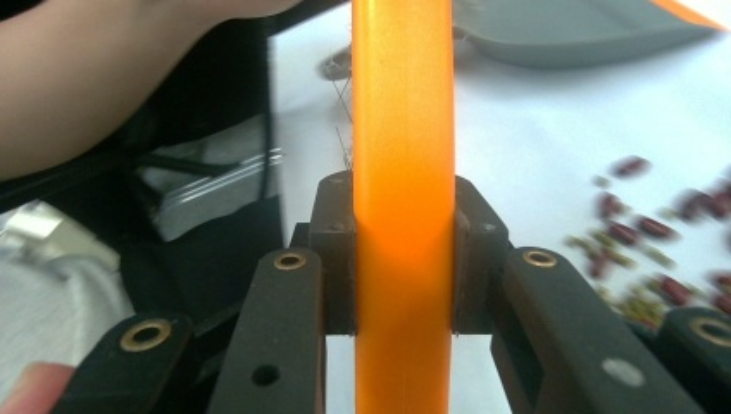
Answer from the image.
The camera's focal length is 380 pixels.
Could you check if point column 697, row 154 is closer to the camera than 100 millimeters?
Nope

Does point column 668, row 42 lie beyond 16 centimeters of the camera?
Yep

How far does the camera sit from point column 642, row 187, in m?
Estimated at 0.195 meters.

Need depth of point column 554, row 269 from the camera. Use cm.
6.7 centimeters.

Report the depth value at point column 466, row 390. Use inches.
Estimated at 6.5 inches.

